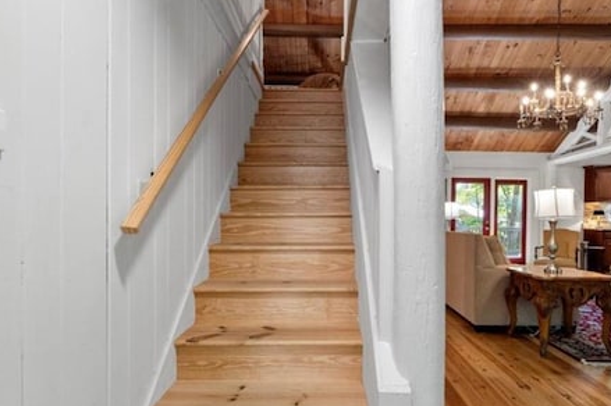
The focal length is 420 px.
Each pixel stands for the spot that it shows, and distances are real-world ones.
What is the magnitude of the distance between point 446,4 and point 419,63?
5.14m

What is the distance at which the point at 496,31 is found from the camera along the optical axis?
577 cm

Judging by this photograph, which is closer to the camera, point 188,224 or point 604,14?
point 188,224

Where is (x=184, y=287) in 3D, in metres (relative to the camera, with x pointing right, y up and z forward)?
(-0.58, -0.41, 2.06)

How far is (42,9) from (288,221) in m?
1.87

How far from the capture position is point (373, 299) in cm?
173

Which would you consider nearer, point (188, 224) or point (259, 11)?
point (188, 224)

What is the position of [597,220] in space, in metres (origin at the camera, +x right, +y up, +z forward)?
(5.94, -0.36, 8.18)

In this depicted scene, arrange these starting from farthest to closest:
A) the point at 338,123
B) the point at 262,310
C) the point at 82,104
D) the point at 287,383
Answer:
the point at 338,123 → the point at 262,310 → the point at 287,383 → the point at 82,104

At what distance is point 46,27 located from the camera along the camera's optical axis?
107 centimetres

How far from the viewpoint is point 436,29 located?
1.34 meters

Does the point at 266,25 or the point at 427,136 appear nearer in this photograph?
the point at 427,136

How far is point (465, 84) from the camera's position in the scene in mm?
6809

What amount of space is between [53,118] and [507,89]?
706cm

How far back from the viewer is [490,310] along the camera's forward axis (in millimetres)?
3775

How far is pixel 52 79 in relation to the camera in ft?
3.59

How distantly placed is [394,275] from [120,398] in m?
1.00

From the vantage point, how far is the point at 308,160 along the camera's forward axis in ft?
11.5

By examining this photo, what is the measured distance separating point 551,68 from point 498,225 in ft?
11.2

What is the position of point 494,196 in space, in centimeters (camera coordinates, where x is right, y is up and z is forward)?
(404, 13, 871)

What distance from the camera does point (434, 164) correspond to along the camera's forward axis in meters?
1.32

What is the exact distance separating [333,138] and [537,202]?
6.31 ft

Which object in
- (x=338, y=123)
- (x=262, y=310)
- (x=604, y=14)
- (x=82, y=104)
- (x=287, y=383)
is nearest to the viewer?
(x=82, y=104)
